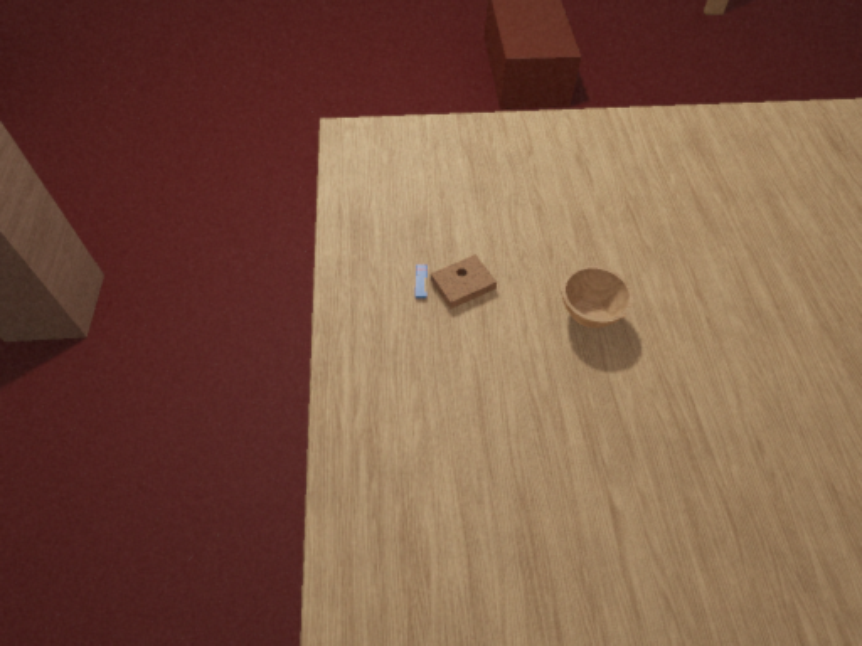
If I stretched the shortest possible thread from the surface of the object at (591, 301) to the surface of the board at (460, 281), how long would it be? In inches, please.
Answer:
3.5
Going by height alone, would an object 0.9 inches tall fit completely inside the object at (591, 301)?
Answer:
Yes
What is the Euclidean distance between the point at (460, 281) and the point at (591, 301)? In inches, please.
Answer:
7.0
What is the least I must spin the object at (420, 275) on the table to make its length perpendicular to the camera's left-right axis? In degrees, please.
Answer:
1
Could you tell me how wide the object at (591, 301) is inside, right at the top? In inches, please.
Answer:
3.2
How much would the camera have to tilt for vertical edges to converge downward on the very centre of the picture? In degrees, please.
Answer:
34
